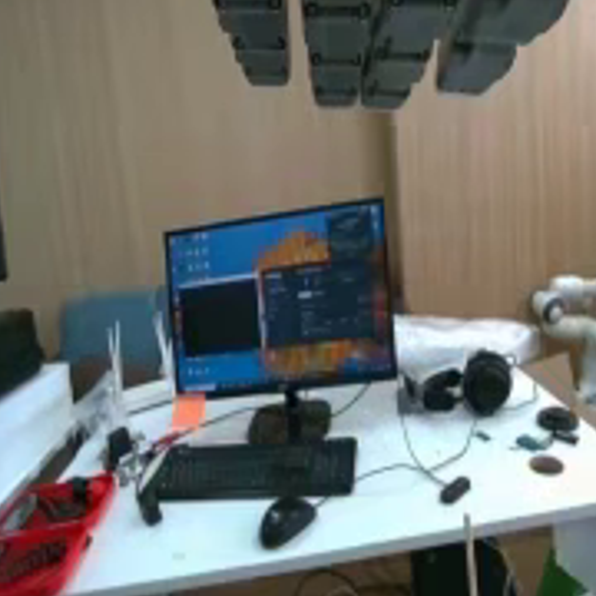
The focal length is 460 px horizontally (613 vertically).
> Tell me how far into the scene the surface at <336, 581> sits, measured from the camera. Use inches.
That's 68.6 inches.
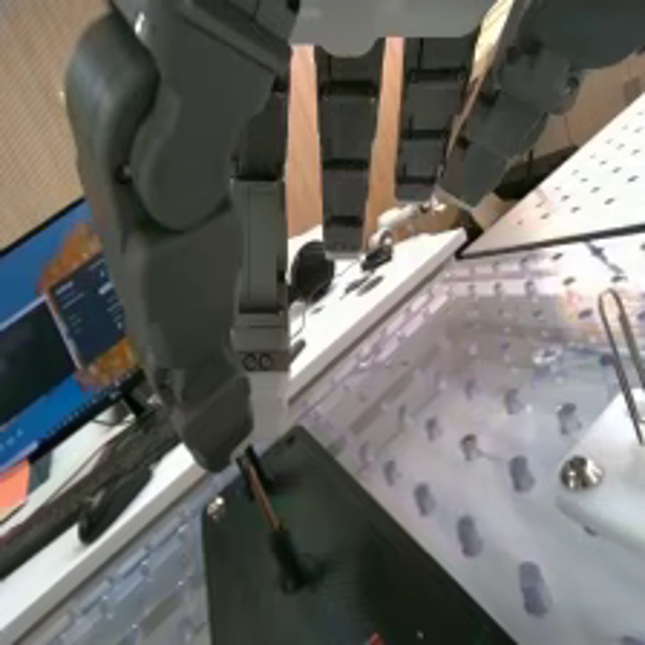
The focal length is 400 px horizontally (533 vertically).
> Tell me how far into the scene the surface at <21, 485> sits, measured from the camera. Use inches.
That's 30.3 inches.
